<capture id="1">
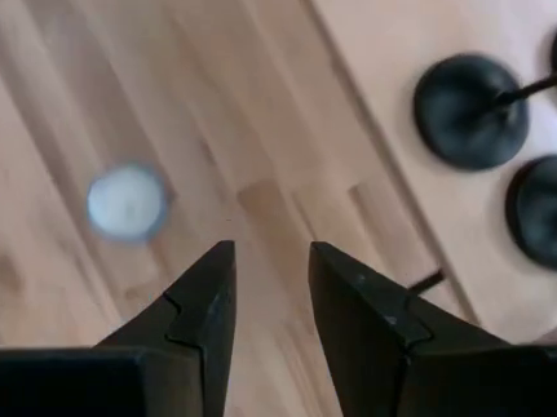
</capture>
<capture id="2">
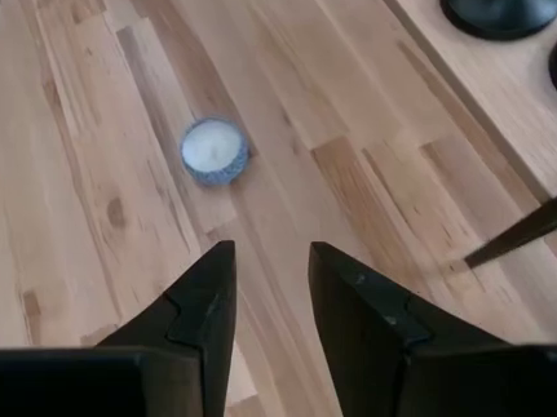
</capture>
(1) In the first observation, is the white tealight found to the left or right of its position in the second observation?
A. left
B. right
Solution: A.
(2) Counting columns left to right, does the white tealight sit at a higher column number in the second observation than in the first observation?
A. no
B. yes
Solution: B.
